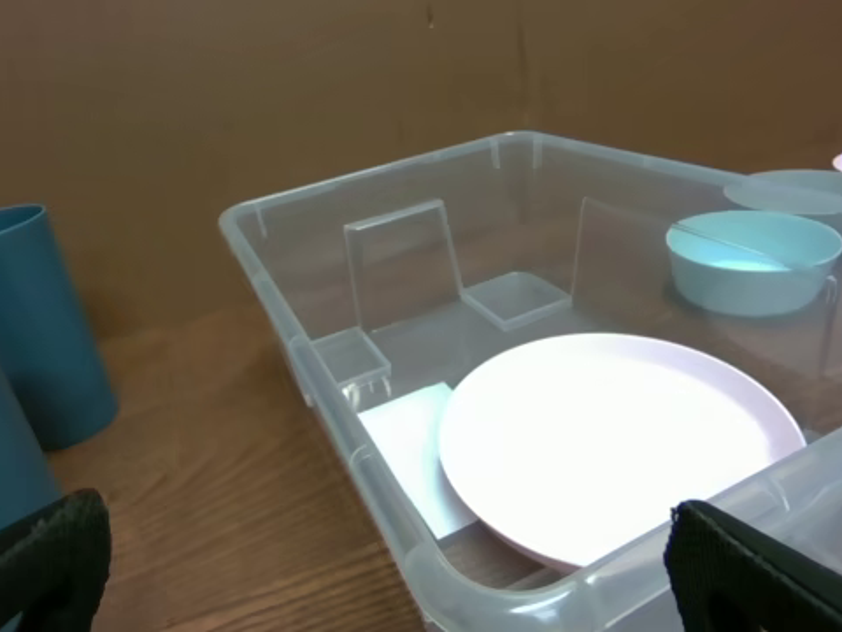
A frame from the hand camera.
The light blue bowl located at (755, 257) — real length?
9.8cm
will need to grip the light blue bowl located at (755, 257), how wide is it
6.4cm
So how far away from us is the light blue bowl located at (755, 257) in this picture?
32.4cm
